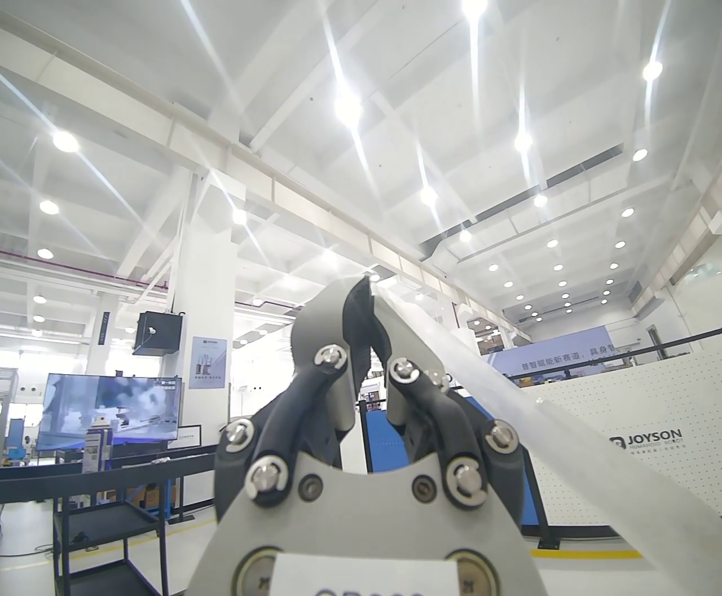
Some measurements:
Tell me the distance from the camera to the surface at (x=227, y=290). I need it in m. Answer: 4.64
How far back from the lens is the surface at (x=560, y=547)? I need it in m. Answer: 1.61
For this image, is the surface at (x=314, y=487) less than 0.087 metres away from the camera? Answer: yes
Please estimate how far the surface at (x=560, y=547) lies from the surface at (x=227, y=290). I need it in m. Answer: 5.13
